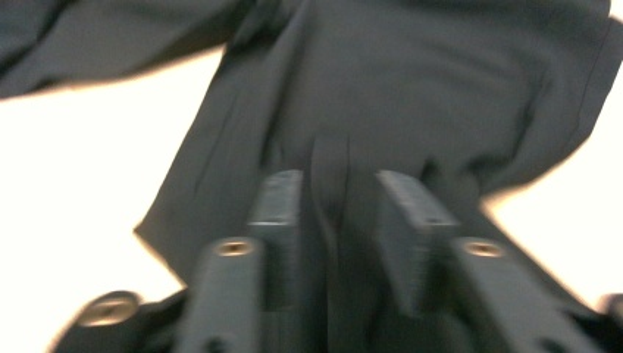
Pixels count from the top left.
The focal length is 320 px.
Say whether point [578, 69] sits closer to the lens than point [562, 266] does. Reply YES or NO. NO
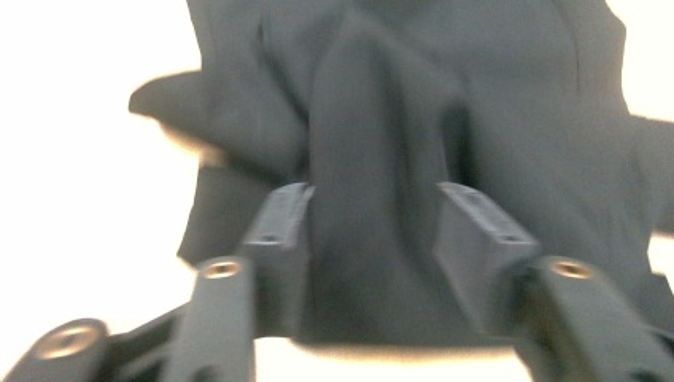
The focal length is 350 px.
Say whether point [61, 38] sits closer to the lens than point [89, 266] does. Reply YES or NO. NO
